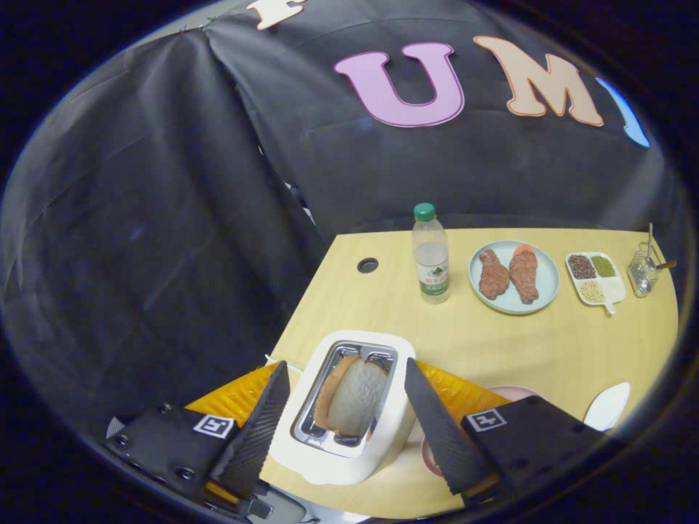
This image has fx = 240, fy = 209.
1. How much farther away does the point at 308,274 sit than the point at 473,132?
Around 41.3 cm.
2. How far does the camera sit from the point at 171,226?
Around 46.8 cm.
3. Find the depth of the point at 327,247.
Around 90.7 cm.
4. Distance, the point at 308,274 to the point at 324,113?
Around 64.3 cm.
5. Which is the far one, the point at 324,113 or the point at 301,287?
The point at 301,287.
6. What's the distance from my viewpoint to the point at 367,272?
Around 60.9 cm.
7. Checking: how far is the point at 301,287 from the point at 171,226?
Around 52.4 cm.
